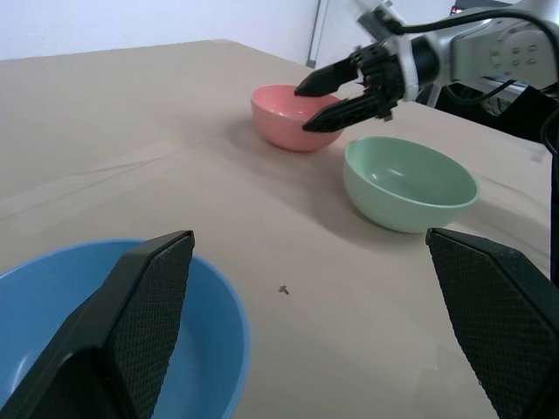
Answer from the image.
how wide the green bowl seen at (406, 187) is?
110 mm
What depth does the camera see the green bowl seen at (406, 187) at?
374 mm
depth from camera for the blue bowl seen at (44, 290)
191 mm
